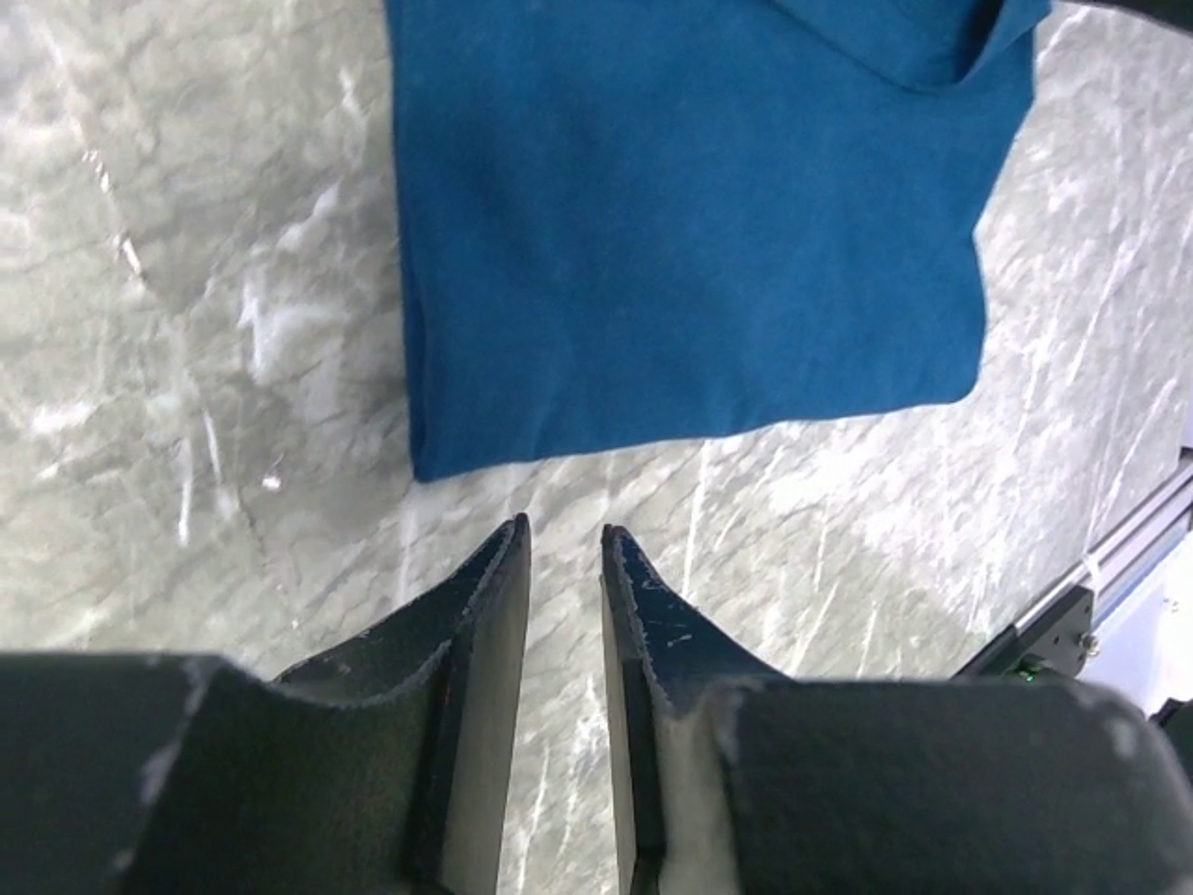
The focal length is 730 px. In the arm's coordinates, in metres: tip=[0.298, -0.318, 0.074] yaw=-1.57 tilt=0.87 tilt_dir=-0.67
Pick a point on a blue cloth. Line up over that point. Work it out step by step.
Blue cloth: pixel (690, 215)
Where the gripper would land: (456, 482)
Gap right in the picture ≈ 0.065 m
Gap up in the picture ≈ 0.068 m
Picture right, in the arm's axes = (cos(yaw), sin(yaw)) = (cos(-1.57), sin(-1.57)) = (0.001, -1.000)
Picture up, in the arm's axes = (-sin(yaw), cos(yaw)) = (1.000, 0.001)
Move = gap right × picture right + gap up × picture up = 0.065 × (0.001, -1.000) + 0.068 × (1.000, 0.001) = (0.068, -0.065) m
Target = tip + move = (0.298, -0.318) + (0.068, -0.065) = (0.366, -0.383) m
Length of the move = √(0.068² + (-0.065)²) = 0.094 m
Lined up to begin with (within 0.02 m)? 0.094 ≥ 0.02, so no
